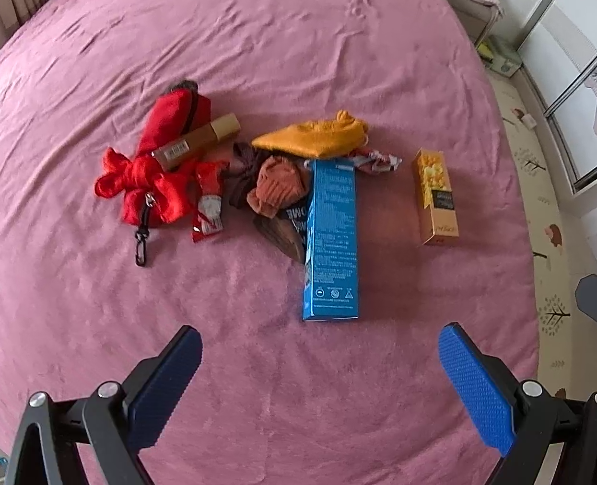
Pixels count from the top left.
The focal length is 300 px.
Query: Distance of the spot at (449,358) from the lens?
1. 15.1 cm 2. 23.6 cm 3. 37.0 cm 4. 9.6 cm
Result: 4
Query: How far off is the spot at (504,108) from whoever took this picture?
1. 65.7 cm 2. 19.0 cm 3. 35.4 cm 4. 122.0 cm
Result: 4
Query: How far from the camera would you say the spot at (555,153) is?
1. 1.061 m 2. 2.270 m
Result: 1
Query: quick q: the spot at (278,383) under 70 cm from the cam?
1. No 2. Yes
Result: 2
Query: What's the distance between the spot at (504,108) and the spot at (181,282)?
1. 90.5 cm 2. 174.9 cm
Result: 2
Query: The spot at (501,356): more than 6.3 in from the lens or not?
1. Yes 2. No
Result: 1
